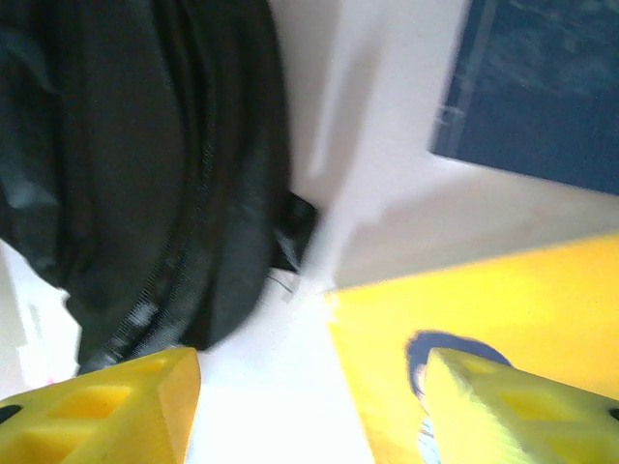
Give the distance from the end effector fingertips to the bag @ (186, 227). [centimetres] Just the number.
12.4
